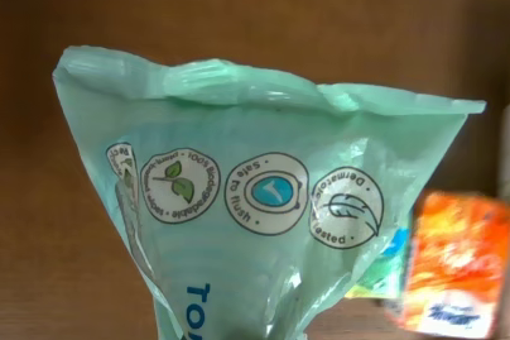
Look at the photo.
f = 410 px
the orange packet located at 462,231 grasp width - 46 mm.
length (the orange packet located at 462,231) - 77 mm.
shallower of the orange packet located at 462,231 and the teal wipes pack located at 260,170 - The teal wipes pack.
